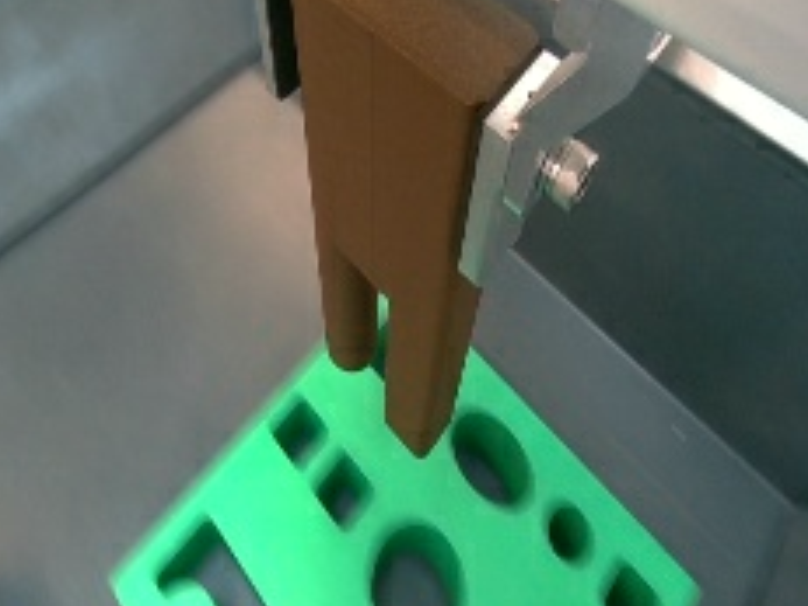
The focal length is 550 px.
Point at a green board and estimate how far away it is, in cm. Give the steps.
Location: (267, 544)
Edge pixels: (152, 532), (645, 532)
Size in the image = 645 - 152 = 493 px
Actual size ≈ 29.2 cm
Depth = focal length · actual size / size in the image = 550 · 29.2 / 493 = 32.6 cm
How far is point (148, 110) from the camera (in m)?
0.525
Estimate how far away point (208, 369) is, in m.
0.422
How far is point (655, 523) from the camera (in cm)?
37.7
